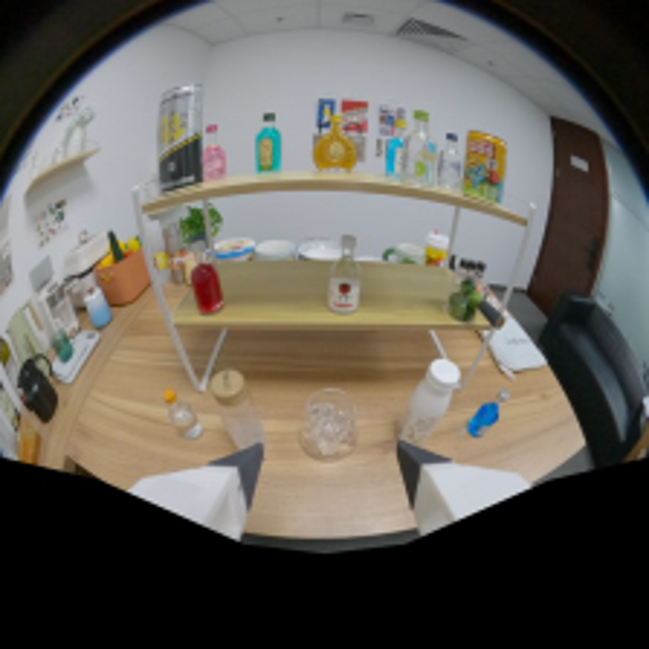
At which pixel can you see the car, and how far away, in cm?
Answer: not in frame
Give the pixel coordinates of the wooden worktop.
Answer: (x=363, y=485)
